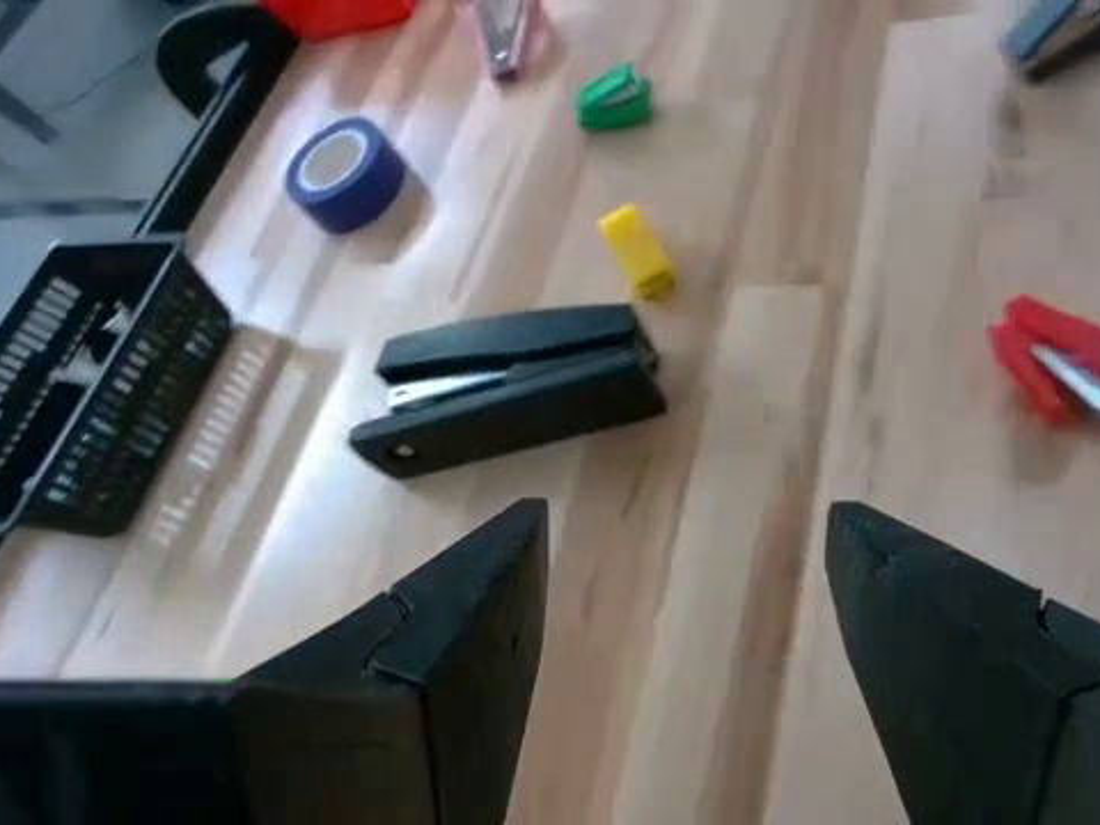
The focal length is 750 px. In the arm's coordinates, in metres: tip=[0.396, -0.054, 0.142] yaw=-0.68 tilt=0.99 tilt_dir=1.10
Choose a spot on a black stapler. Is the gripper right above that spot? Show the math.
Black stapler: pixel (507, 393)
Going straight down, the gripper lands at: (797, 739)
Gap right in the picture ≈ -0.084 m
Gap up in the picture ≈ 0.116 m
Picture right, in the arm's axes = (cos(yaw), sin(yaw)) = (cos(-0.68), sin(-0.68)) = (0.778, -0.629)
Picture up, in the arm's axes = (-sin(yaw), cos(yaw)) = (0.629, 0.778)
Move = gap right · picture right + gap up · picture up = -0.084 · (0.778, -0.629) + 0.116 · (0.629, 0.778) = (0.008, 0.143) m
New position = tip + move = (0.396, -0.054) + (0.008, 0.143) = (0.404, 0.089) m
Distance to move = √(0.008² + 0.143²) = 0.143 m
Lined up (within 0.02 m)? 0.143 ≥ 0.02, so no
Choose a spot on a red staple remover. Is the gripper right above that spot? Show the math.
Red staple remover: pixel (1059, 363)
Going straight down, the gripper lands at: (797, 739)
Gap right in the picture ≈ 0.095 m
Gap up in the picture ≈ 0.096 m
Picture right, in the arm's axes = (cos(yaw), sin(yaw)) = (cos(-0.68), sin(-0.68)) = (0.778, -0.629)
Picture up, in the arm's axes = (-sin(yaw), cos(yaw)) = (0.629, 0.778)
Move = gap right · picture right + gap up · picture up = 0.095 · (0.778, -0.629) + 0.096 · (0.629, 0.778) = (0.134, 0.015) m
New position = tip + move = (0.396, -0.054) + (0.134, 0.015) = (0.530, -0.039) m
Distance to move = √(0.134² + 0.015²) = 0.135 m
Lined up (within 0.02 m)? 0.135 ≥ 0.02, so no
